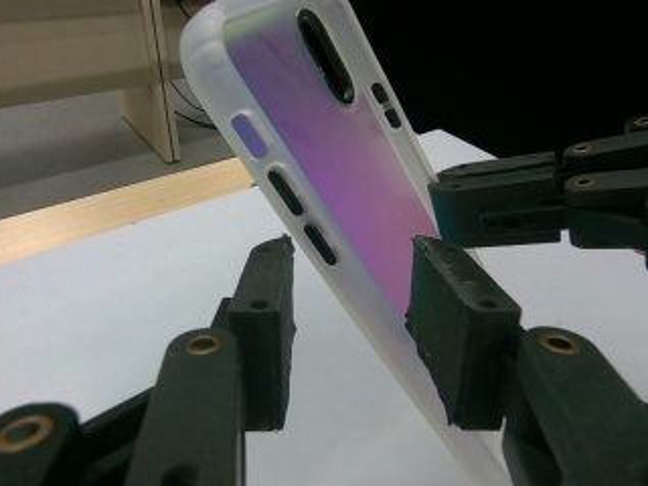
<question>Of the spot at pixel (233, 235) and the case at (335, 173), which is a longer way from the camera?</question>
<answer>It's the spot at pixel (233, 235).</answer>
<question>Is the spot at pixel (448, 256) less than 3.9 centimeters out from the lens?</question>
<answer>No</answer>
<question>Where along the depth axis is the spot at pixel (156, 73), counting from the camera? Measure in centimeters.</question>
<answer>160.0 centimeters.</answer>
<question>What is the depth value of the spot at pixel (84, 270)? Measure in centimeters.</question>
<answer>It's 33.6 centimeters away.</answer>
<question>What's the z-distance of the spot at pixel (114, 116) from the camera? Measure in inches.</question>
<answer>85.7 inches.</answer>
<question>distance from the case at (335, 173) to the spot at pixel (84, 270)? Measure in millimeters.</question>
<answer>The distance is about 286 millimeters.</answer>
